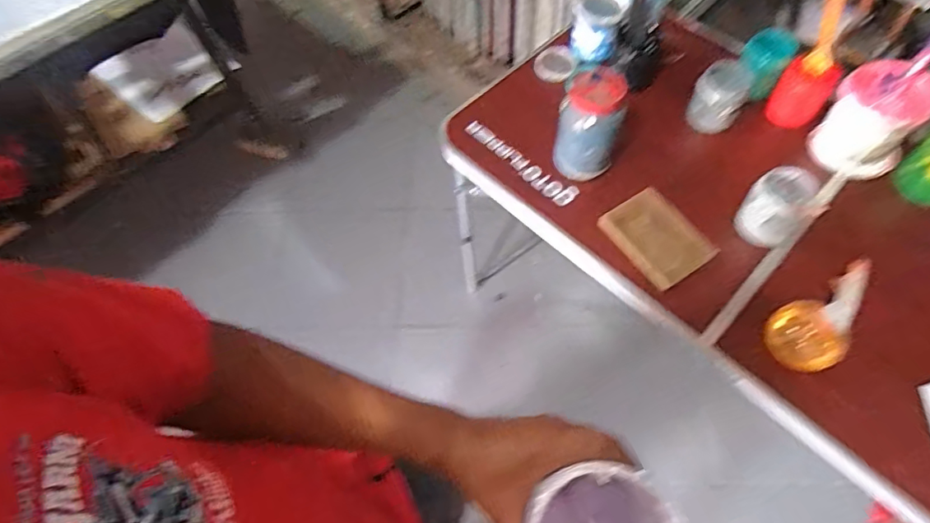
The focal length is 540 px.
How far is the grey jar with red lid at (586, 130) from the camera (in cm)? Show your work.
Edge pixels: (606, 67), (571, 180)
Real span: about 19.7 cm
Apparent span = sqrt((606 - 571)^2 + (180 - 67)^2) = 118 px
Depth = focal length * real span / apparent span = 540 * 19.7 / 118 = 90.2 cm
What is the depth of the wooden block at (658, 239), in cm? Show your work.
Edge pixels: (621, 203), (691, 273)
Real span: about 15.7 cm
Apparent span = sqrt((691 - 621)^2 + (273 - 203)^2) = 99 px
Depth = focal length * real span / apparent span = 540 * 15.7 / 99 = 85.6 cm
